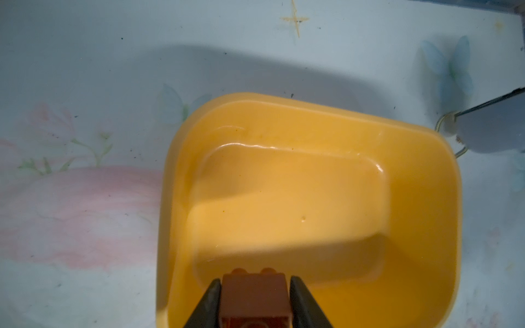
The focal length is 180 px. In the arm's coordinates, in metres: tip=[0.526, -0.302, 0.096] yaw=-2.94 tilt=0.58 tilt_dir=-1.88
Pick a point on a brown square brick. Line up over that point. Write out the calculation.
Brown square brick: at (255, 301)
Where the gripper would land: (256, 279)
Offset right in the picture ≈ -0.006 m
Offset up in the picture ≈ -0.001 m
Picture right, in the arm's axes = (cos(yaw), sin(yaw)) = (cos(-2.94), sin(-2.94)) = (-0.980, -0.200)
Picture up, in the arm's axes = (-sin(yaw), cos(yaw)) = (0.200, -0.980)
Move = offset right × picture right + offset up × picture up = -0.006 × (-0.980, -0.200) + (-0.001) × (0.200, -0.980) = (0.006, 0.002) m
New position = tip + move = (0.526, -0.302) + (0.006, 0.002) = (0.532, -0.300) m
Length of the move = √(0.006² + 0.002²) = 0.006 m
Already lined up (within 0.02 m)? 0.006 < 0.02, so yes
